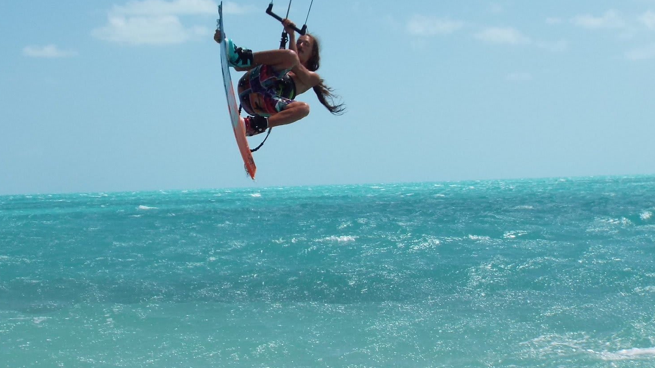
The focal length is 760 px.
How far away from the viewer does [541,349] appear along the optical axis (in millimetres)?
10671

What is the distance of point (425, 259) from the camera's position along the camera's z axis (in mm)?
18369

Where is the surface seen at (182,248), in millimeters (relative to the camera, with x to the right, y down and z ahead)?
(-4068, 1801, 21053)

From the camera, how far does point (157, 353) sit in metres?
10.2

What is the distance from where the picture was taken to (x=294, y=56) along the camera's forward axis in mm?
8455

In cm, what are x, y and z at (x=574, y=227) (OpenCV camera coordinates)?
(811, 139, 2647)

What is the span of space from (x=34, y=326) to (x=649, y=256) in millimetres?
13574

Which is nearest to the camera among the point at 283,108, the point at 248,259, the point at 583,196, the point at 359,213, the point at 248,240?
the point at 283,108

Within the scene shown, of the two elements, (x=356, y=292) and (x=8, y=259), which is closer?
(x=356, y=292)

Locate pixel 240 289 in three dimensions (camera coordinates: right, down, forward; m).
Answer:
(-1.65, 2.00, 14.42)

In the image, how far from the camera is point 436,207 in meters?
45.0

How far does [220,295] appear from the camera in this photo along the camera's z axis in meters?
13.9

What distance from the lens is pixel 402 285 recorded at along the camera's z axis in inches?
590

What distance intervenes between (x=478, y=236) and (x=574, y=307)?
10.2 meters

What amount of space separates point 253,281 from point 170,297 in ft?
6.77

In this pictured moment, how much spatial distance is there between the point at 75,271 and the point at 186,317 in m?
5.70

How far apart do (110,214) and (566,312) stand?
1317 inches

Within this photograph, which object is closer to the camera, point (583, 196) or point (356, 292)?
point (356, 292)

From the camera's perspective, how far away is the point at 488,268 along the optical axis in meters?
16.8

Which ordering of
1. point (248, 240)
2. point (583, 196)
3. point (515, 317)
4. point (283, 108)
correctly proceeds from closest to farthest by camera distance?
1. point (283, 108)
2. point (515, 317)
3. point (248, 240)
4. point (583, 196)

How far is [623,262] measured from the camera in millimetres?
17545

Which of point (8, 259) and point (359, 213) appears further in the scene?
point (359, 213)

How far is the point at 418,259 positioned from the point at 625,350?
784 cm
